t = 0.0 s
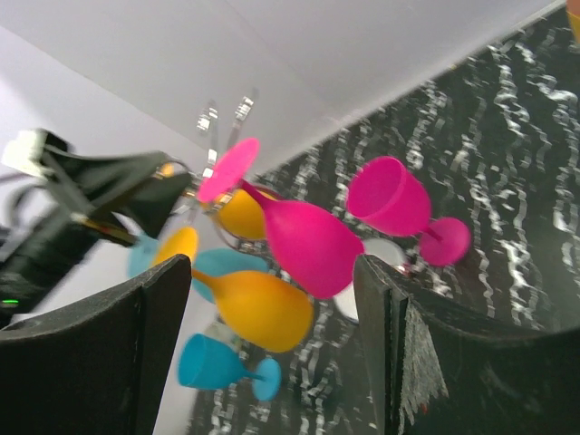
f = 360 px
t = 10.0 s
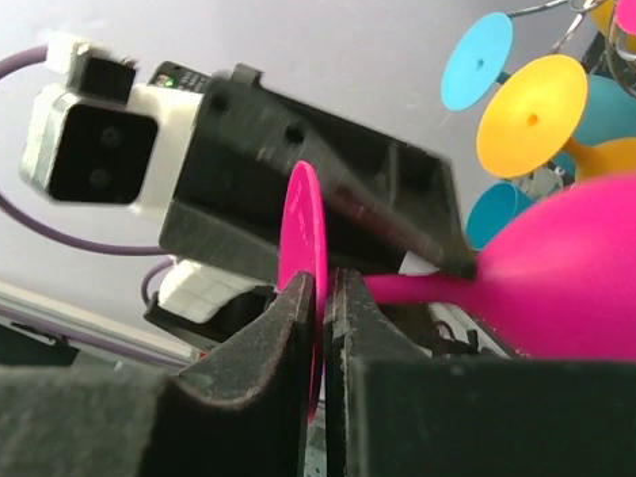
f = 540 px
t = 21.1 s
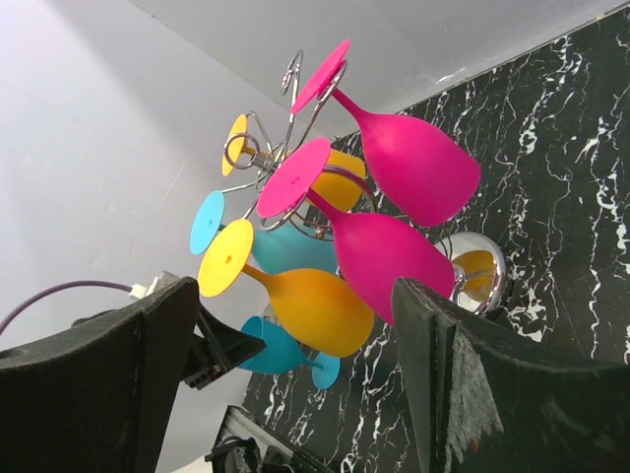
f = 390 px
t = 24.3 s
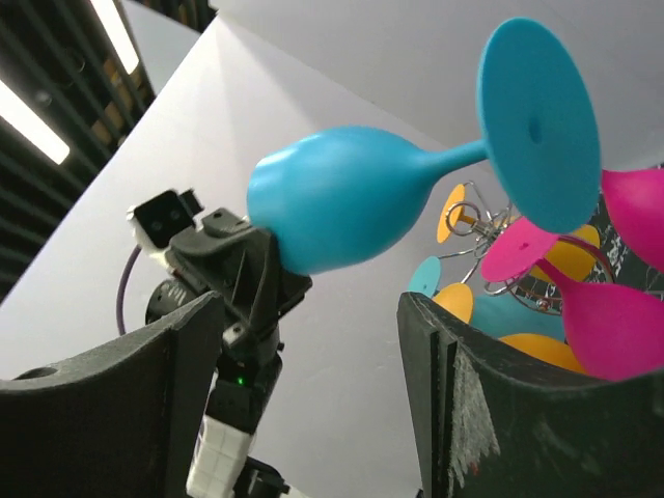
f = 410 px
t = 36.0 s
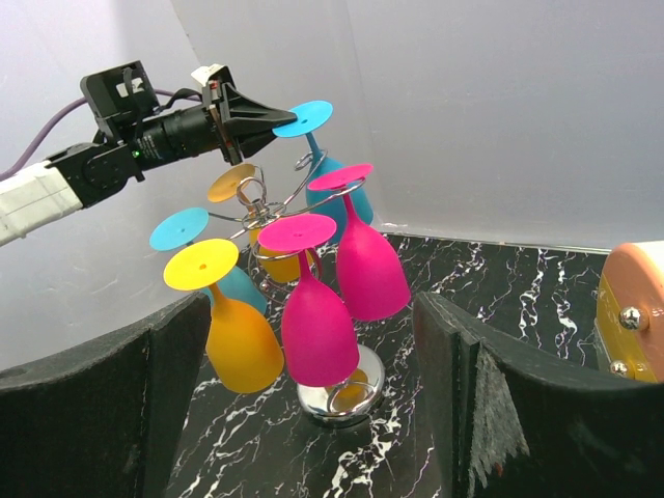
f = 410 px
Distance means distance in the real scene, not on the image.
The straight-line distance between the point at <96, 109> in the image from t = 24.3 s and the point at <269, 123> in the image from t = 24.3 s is 213.0cm.
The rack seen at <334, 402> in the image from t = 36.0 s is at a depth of 58.9cm.
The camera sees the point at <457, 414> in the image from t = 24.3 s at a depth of 8.5cm.
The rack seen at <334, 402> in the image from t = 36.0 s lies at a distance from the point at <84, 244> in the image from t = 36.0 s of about 59.6cm.
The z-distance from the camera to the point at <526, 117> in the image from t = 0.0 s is 49.2cm.
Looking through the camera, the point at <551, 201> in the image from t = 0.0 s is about 42.0cm away.
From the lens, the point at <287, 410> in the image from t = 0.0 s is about 58.8cm away.
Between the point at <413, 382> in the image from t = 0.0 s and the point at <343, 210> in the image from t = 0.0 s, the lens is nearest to the point at <413, 382> in the image from t = 0.0 s.
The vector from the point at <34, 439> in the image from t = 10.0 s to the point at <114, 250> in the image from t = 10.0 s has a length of 85.0cm.
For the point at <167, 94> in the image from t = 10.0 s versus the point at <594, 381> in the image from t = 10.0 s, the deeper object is the point at <167, 94> in the image from t = 10.0 s.
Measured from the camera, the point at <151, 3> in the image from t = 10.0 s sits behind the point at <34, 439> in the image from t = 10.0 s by 70.4cm.
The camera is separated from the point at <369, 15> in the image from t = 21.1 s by 69.1cm.
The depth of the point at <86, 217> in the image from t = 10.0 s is 81.7cm.
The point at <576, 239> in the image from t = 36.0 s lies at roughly 73.4cm from the camera.
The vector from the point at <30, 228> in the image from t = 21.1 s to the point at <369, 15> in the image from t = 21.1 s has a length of 72.7cm.
